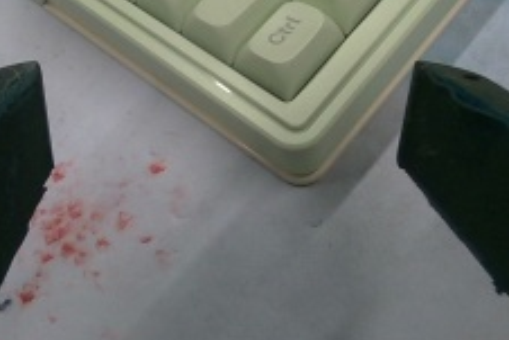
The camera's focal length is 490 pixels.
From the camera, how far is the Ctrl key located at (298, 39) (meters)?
Roughly 0.115m from the viewpoint.

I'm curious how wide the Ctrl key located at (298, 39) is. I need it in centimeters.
Looks like 2.2cm.

